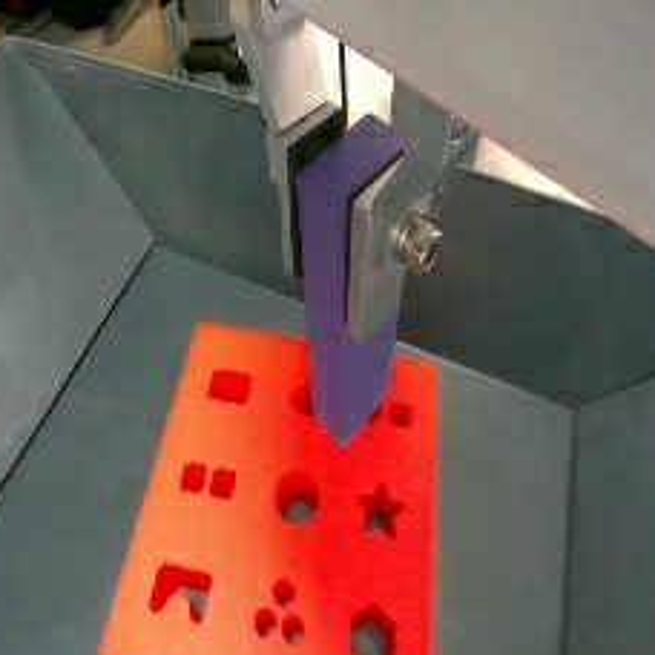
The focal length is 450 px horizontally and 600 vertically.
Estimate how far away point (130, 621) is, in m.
0.318
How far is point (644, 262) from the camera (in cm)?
36.3
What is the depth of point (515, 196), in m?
0.377
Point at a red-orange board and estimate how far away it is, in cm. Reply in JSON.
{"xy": [271, 564], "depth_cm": 33.6}
